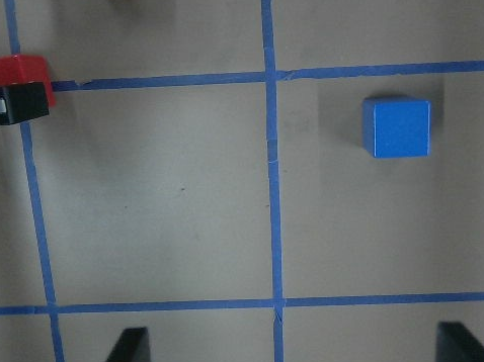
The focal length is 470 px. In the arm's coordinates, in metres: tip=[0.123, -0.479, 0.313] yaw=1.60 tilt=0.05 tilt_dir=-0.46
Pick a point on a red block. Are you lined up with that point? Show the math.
Red block: at (17, 69)
Spot straight below the gripper: (276, 179)
Gap right in the picture ≈ -0.223 m
Gap up in the picture ≈ 0.112 m
Picture right, in the arm's axes = (cos(yaw), sin(yaw)) = (cos(1.60), sin(1.60)) = (-0.029, 1.000)
Picture up, in the arm's axes = (-sin(yaw), cos(yaw)) = (-1.000, -0.029)
Move = gap right × picture right + gap up × picture up = -0.223 × (-0.029, 1.000) + 0.112 × (-1.000, -0.029) = (-0.106, -0.226) m
Target = tip + move = (0.123, -0.479) + (-0.106, -0.226) = (0.017, -0.705) m
Length of the move = √((-0.106)² + (-0.226)²) = 0.250 m
Lined up (within 0.02 m)? 0.250 ≥ 0.02, so no
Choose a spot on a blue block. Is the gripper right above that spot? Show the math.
Blue block: at (396, 120)
Spot straight below the gripper: (276, 179)
Gap right in the picture ≈ 0.105 m
Gap up in the picture ≈ 0.059 m
Picture right, in the arm's axes = (cos(yaw), sin(yaw)) = (cos(1.60), sin(1.60)) = (-0.029, 1.000)
Picture up, in the arm's axes = (-sin(yaw), cos(yaw)) = (-1.000, -0.029)
Move = gap right × picture right + gap up × picture up = 0.105 × (-0.029, 1.000) + 0.059 × (-1.000, -0.029) = (-0.062, 0.103) m
Target = tip + move = (0.123, -0.479) + (-0.062, 0.103) = (0.061, -0.376) m
Length of the move = √((-0.062)² + 0.103²) = 0.120 m
Lined up (within 0.02 m)? 0.120 ≥ 0.02, so no
